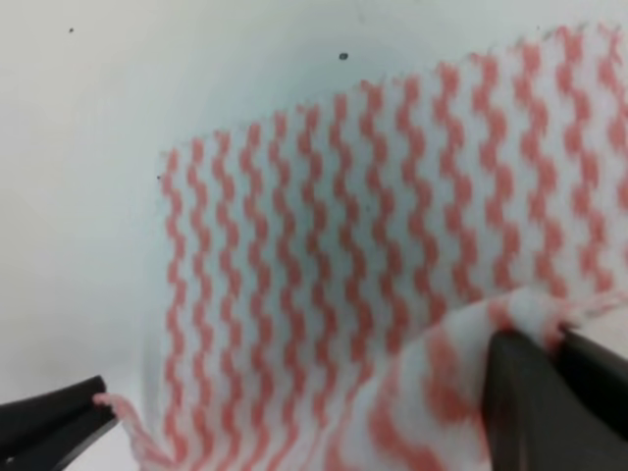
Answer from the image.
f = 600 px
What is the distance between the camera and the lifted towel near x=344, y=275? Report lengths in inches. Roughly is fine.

9 inches.

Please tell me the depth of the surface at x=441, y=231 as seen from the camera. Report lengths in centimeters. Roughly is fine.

22 centimeters.

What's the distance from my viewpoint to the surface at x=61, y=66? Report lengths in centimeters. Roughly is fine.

33 centimeters.

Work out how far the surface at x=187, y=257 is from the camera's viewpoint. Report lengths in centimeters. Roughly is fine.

26 centimeters.

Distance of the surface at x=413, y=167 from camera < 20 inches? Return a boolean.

True

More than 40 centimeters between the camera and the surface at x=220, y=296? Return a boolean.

False

